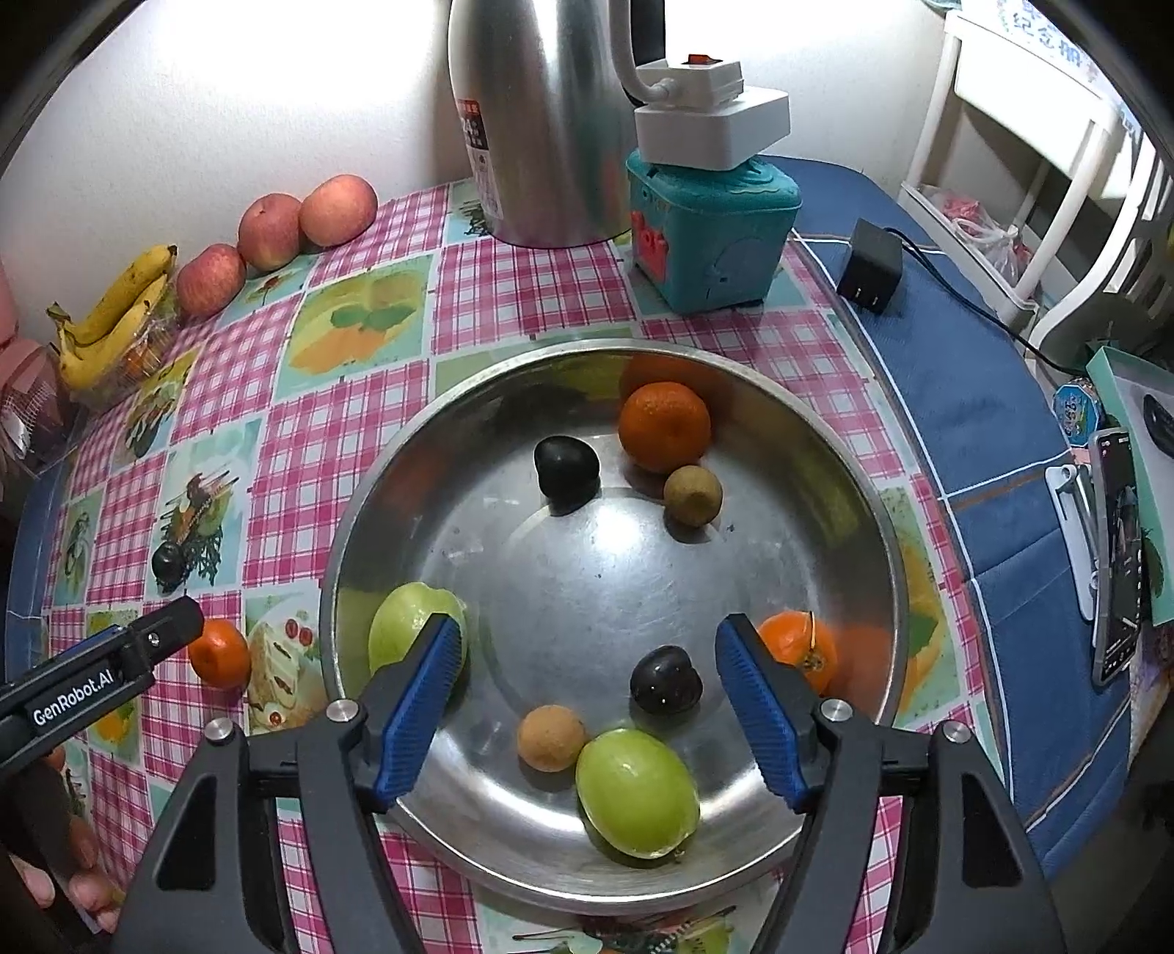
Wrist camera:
Of the small brownish round fruit at pixel <552, 737> and the orange at pixel <662, 419>, the camera is closer to the small brownish round fruit.
The orange at pixel <662, 419> is approximately 1.5 inches in width.
The depth at the teal box at pixel <706, 233> is 7.4 inches.
